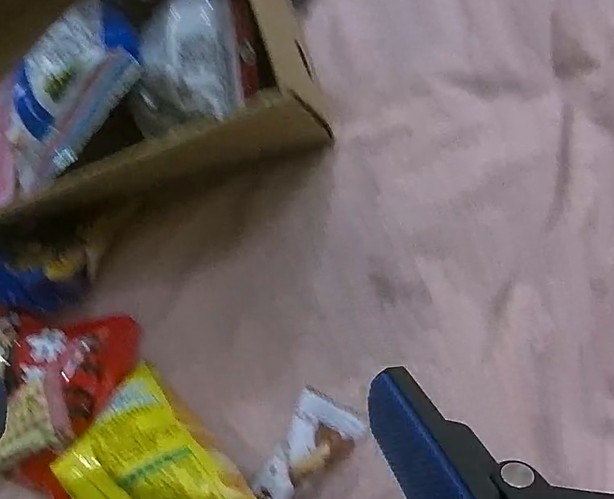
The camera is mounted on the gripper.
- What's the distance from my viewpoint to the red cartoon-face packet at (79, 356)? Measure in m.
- 0.205 m
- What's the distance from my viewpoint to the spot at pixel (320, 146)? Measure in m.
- 0.236 m
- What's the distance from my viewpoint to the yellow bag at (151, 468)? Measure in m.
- 0.157 m
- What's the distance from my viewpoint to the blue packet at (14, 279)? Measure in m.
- 0.216 m
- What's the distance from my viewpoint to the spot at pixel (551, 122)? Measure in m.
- 0.201 m
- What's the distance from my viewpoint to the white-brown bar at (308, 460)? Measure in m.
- 0.178 m
